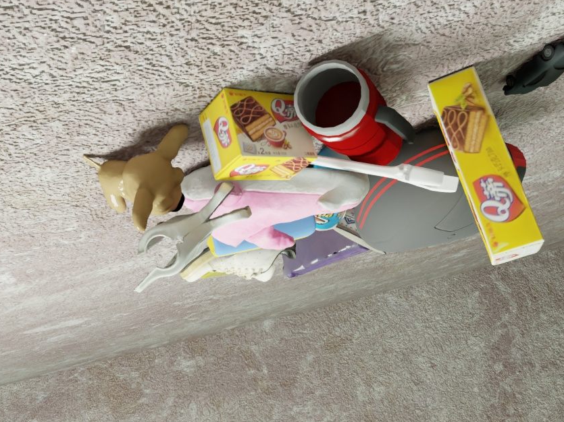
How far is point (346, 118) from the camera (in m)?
0.667
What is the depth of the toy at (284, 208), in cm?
81.1
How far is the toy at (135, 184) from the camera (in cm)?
72.0
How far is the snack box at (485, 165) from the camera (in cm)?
77.8
